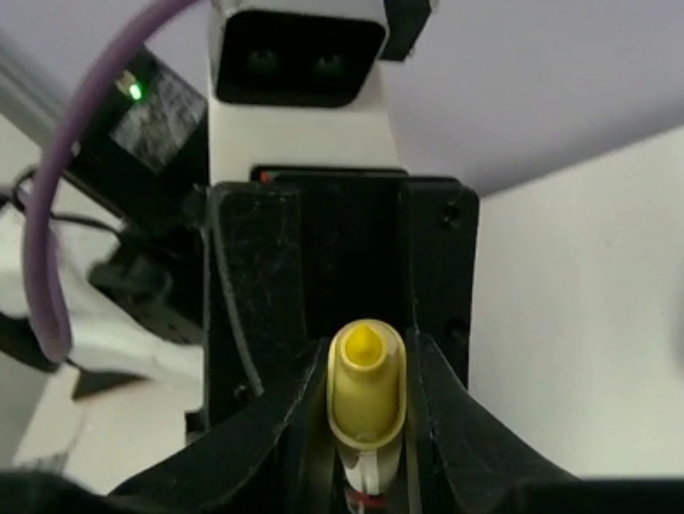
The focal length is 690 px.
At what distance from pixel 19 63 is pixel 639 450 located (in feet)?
1.99

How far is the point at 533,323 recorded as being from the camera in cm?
53.8

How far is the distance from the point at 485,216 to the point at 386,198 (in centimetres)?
46.7

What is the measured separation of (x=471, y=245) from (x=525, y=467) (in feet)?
0.40

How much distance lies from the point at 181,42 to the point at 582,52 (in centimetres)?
33.8

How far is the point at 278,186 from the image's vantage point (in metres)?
0.18

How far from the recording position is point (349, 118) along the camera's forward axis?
8.11 inches

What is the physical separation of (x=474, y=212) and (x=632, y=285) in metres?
0.36

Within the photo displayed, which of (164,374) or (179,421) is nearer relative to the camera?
(164,374)

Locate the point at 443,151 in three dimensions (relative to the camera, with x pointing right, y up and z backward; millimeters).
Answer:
(99, 102, -661)

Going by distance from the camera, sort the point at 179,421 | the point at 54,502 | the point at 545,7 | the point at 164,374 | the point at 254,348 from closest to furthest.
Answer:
the point at 54,502 → the point at 254,348 → the point at 164,374 → the point at 545,7 → the point at 179,421

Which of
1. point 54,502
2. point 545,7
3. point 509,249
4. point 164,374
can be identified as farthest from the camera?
point 509,249

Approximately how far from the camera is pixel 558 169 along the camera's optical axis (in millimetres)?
657

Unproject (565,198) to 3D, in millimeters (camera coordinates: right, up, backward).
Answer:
(200, 52, -601)

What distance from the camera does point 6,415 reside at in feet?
3.97

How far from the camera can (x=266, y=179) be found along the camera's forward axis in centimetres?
19.1

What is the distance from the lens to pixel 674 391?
438mm

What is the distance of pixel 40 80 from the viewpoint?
2.147 feet

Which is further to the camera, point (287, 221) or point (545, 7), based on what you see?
point (545, 7)

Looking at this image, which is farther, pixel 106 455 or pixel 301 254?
pixel 106 455

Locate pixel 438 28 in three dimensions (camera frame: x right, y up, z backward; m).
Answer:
(0.080, 0.189, -0.562)

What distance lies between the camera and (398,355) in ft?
0.40

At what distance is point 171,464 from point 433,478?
0.03m
